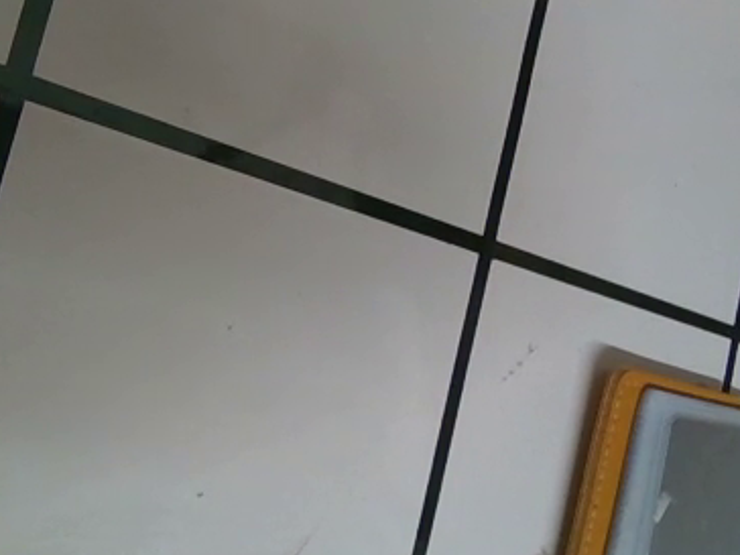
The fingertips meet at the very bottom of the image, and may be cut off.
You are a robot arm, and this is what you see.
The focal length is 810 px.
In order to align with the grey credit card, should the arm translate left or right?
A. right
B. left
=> A. right
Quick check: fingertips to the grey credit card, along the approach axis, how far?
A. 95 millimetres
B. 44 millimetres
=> A. 95 millimetres
